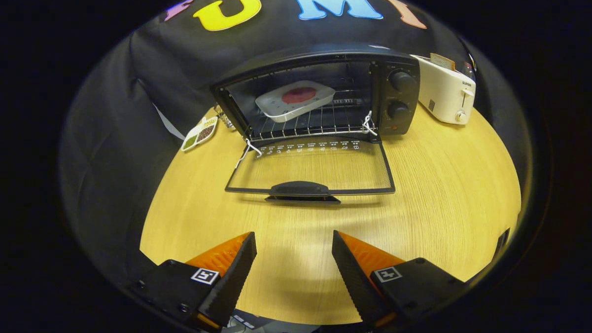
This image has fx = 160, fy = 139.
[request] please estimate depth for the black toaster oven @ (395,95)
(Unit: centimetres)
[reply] 18.7 cm
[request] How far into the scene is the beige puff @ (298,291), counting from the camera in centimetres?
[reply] I'd need a view that shows the beige puff, and this one doesn't.
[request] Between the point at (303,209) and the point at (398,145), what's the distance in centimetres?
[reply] 23.7 cm
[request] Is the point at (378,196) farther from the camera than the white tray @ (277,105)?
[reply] nope
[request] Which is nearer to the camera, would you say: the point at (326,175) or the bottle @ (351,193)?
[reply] I don't see any bottle in this image.
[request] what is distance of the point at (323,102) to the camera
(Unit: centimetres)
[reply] 32.4 cm
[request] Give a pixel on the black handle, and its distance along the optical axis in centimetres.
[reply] (300,189), 22.3 cm
